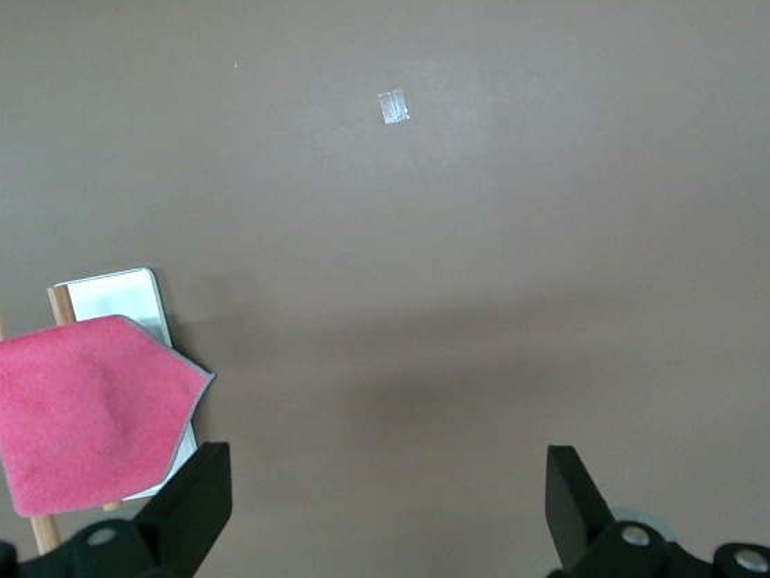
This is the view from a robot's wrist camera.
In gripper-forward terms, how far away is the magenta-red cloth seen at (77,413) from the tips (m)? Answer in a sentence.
For the fingertips to be even with the magenta-red cloth seen at (77,413), the arm must advance 0.275 metres.
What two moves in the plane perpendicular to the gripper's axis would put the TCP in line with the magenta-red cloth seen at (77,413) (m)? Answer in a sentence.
In the gripper's own frame, pointing the fingers straight at the magenta-red cloth seen at (77,413) calls for a shift of 0.283 metres to the left and 0.097 metres down.
